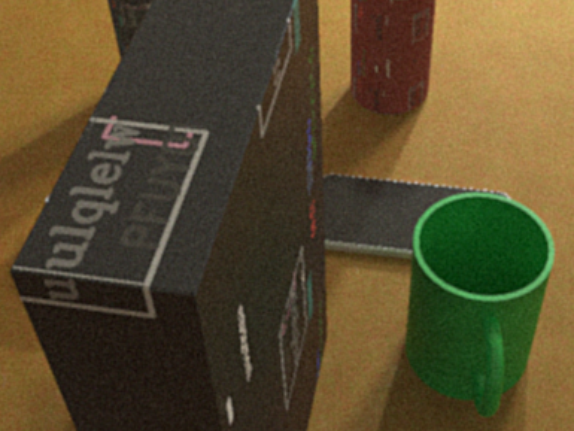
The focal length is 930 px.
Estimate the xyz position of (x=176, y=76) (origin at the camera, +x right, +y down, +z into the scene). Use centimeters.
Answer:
(-4.0, -5.0, 33.8)

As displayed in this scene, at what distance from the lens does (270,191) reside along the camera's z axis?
0.364 m

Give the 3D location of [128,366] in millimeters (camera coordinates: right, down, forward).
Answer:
(-51, 49, 310)

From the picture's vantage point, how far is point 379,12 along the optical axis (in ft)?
2.240

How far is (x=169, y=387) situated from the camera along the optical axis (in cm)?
31.5

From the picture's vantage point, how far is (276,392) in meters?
0.439

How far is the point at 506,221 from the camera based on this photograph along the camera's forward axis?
1.844ft

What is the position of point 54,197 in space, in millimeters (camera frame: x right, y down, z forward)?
(-73, -6, 301)

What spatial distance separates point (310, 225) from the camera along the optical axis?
48.2 centimetres

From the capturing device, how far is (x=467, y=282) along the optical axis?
2.023ft

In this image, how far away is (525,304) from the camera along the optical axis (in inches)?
20.23

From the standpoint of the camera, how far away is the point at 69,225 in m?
0.292
